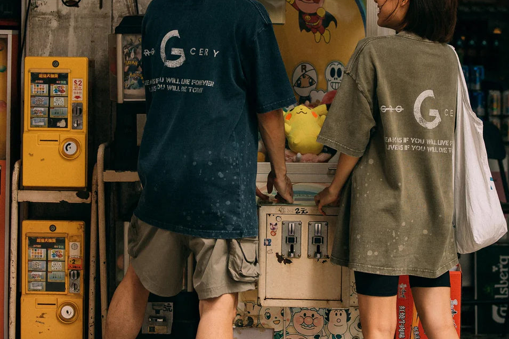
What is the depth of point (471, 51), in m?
6.875
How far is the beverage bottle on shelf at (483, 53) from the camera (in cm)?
690.6
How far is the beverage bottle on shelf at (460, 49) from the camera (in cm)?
685.2
